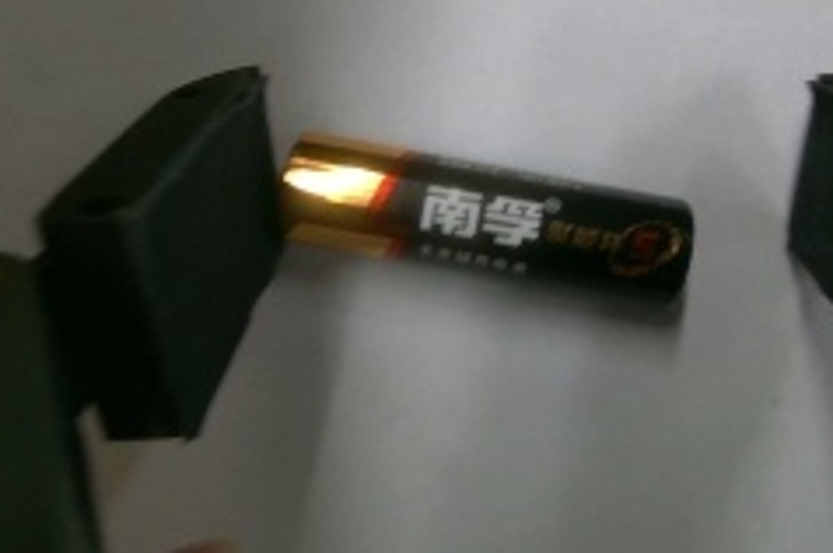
For my lab report, what is the width of the battery?
12 millimeters
In this picture, how far from the camera is the battery?
91 millimeters
Estimate the actual length of the battery.
49 millimeters
